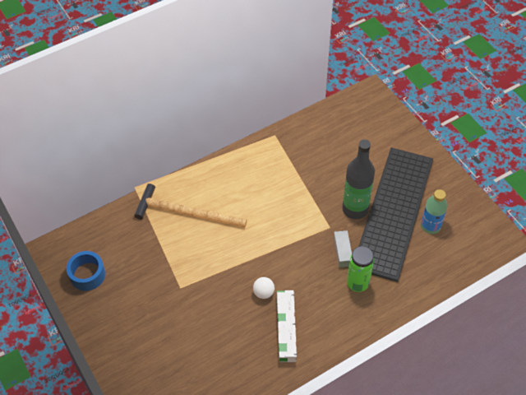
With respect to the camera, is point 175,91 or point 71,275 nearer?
point 71,275

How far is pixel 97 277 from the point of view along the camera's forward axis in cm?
224.0

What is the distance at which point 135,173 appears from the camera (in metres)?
2.85

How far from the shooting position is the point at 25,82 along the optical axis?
2.29 m

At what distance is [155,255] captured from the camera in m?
2.33

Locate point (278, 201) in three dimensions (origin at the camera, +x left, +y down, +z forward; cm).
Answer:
(-4.4, 1.1, 242.1)

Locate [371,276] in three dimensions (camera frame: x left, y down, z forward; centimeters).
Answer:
(-29.5, 21.4, 228.1)

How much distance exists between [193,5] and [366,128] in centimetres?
64.1

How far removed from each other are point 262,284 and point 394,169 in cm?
55.6

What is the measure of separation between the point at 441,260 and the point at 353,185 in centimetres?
32.6

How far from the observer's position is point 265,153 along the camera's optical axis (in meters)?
2.52

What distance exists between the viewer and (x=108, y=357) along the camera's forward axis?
7.074ft

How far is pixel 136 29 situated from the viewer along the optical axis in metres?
2.37

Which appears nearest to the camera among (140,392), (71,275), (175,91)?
(140,392)

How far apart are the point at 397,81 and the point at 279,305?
5.961ft

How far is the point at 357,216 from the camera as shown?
237.3cm
